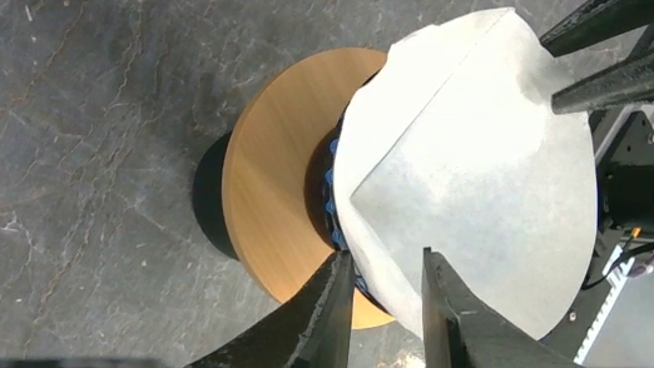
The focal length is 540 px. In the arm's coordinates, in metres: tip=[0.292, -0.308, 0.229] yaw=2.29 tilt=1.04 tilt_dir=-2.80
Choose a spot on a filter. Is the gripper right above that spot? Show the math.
Filter: at (466, 168)
Going straight down, the gripper lands at: (380, 260)
Offset right in the image ≈ 0.039 m
Offset up in the image ≈ 0.028 m
Image right, in the arm's axes = (cos(yaw), sin(yaw)) = (cos(2.29), sin(2.29)) = (-0.659, 0.752)
Image up, in the arm's axes = (-sin(yaw), cos(yaw)) = (-0.752, -0.659)
Move = offset right × image right + offset up × image up = 0.039 × (-0.659, 0.752) + 0.028 × (-0.752, -0.659) = (-0.047, 0.011) m
New position = tip + move = (0.292, -0.308) + (-0.047, 0.011) = (0.245, -0.297) m
Length of the move = √((-0.047)² + 0.011²) = 0.048 m
Lined up (within 0.02 m)? 0.048 ≥ 0.02, so no
